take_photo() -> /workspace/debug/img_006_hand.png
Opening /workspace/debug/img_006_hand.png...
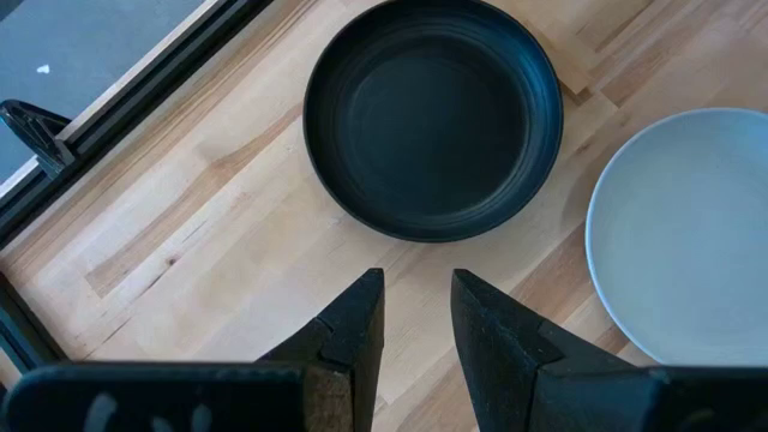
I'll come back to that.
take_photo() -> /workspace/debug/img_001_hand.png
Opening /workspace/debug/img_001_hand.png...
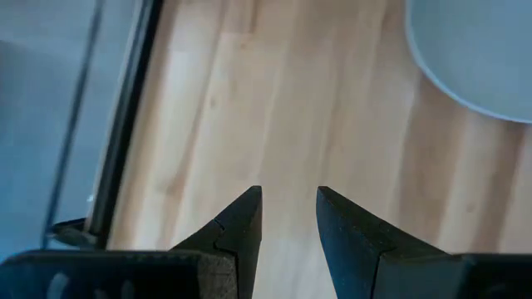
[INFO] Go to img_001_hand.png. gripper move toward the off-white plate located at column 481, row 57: 178 mm right; 53 mm up; 153 mm forward.
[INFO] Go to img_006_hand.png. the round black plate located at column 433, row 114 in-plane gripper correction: 27 mm right; 28 mm up.
